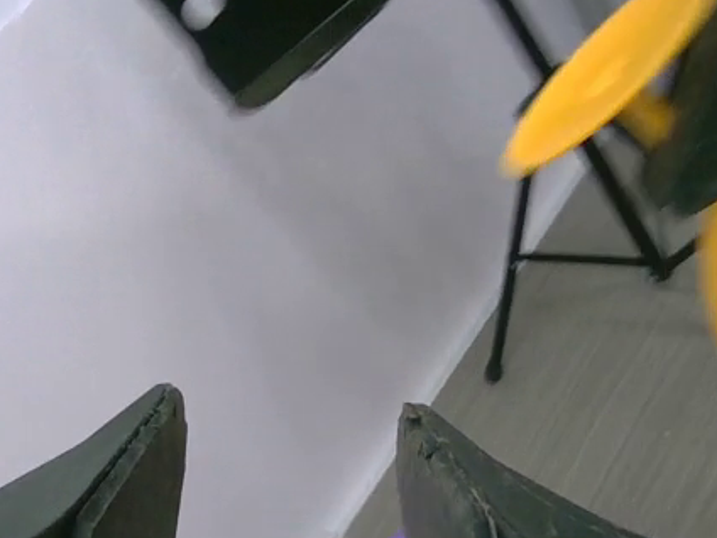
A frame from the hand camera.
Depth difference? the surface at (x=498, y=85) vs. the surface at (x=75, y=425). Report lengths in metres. Roughly 0.257 m farther from the camera.
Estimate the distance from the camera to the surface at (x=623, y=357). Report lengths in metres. Somewhere near 0.743 m.
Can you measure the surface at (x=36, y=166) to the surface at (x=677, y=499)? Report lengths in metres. Roughly 0.606 m in a straight line.
